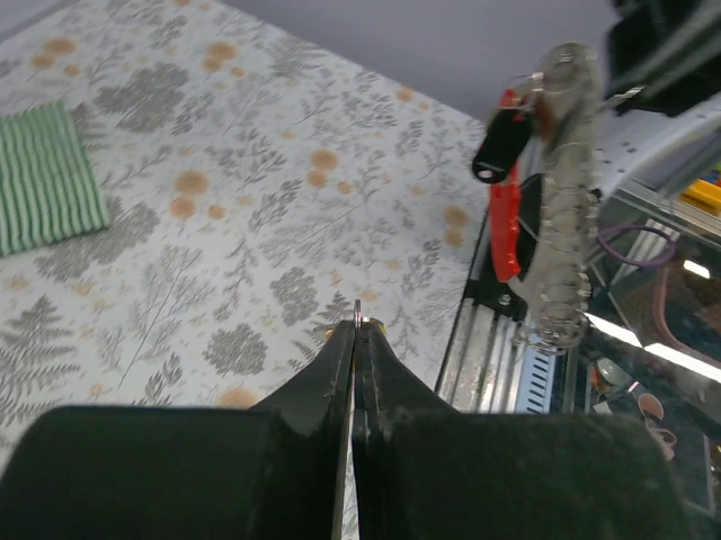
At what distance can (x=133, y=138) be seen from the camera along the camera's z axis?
1.833 ft

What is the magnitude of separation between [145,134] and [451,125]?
1.532 feet

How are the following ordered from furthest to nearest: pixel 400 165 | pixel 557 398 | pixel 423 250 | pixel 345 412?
1. pixel 400 165
2. pixel 423 250
3. pixel 557 398
4. pixel 345 412

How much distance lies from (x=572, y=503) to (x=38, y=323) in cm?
50.9

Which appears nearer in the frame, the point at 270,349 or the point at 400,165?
the point at 270,349

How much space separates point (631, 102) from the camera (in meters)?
0.177

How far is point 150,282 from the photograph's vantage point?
465mm

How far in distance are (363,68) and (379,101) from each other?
0.289ft

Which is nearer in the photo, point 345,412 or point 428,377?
point 345,412

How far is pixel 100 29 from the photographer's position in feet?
2.131

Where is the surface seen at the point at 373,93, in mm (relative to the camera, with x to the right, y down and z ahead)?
(17, -303, 726)

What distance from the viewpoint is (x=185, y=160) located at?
0.561m

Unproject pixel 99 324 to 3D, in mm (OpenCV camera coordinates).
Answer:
(-262, 48, 431)

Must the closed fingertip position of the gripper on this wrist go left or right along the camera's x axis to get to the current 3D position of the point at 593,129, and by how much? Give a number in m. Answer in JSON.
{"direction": "right", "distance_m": 0.104}

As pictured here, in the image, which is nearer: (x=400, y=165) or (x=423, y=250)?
(x=423, y=250)

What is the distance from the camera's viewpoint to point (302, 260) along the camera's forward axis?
1.724 feet

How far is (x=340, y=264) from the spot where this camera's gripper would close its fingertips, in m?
0.389

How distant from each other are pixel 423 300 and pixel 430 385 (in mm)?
106

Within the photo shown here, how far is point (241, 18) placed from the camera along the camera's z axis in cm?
74.7

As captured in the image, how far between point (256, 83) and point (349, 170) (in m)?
0.211

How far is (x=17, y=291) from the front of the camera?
42.8cm

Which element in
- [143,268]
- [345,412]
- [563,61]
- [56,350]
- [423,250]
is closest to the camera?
[345,412]

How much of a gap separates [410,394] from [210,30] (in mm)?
801

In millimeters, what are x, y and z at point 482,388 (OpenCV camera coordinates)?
(136, 128, 497)

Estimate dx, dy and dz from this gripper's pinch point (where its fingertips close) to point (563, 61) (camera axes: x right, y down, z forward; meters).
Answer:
(0.093, -0.114, 0.043)

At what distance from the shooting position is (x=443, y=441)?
0.104 ft

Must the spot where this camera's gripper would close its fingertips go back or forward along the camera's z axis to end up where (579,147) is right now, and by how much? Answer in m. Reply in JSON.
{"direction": "forward", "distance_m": 0.045}
